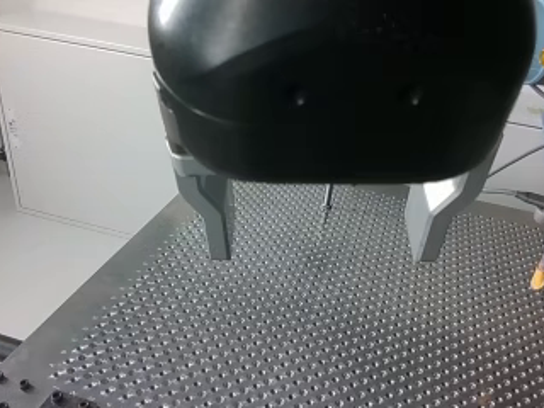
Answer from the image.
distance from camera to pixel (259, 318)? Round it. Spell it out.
Sixty-five centimetres
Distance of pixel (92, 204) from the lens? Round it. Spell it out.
One hundred ninety-four centimetres
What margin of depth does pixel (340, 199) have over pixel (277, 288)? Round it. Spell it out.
Twenty-four centimetres
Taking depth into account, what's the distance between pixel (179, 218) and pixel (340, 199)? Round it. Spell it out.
Thirty centimetres
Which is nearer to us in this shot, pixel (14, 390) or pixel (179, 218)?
Pixel (14, 390)
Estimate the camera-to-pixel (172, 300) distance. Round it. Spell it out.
Sixty-six centimetres
